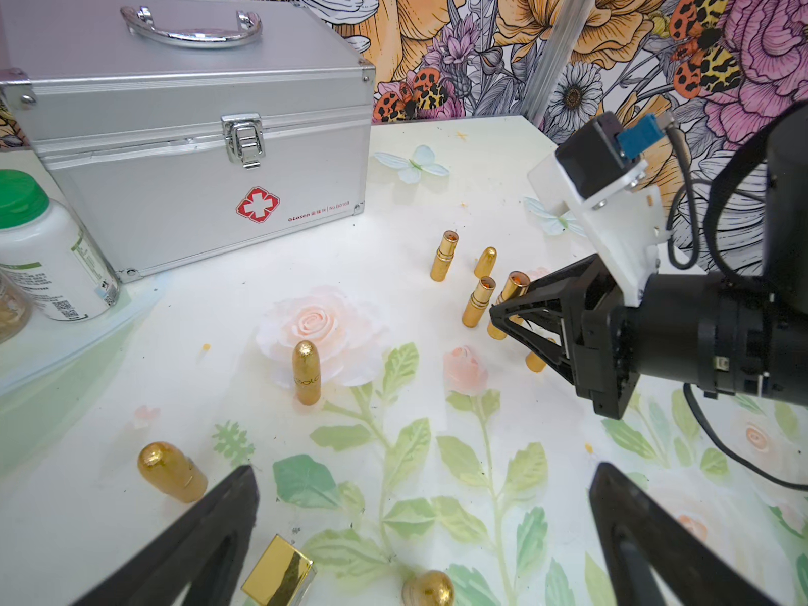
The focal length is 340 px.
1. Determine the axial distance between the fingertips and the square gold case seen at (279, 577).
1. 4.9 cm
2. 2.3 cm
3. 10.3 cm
2.
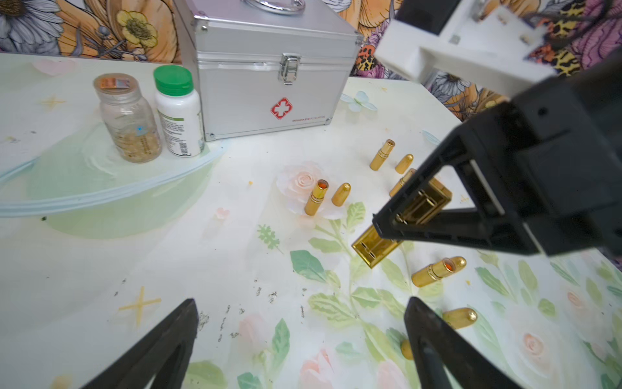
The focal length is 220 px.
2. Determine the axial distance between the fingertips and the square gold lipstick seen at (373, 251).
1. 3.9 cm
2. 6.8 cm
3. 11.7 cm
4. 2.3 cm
2.
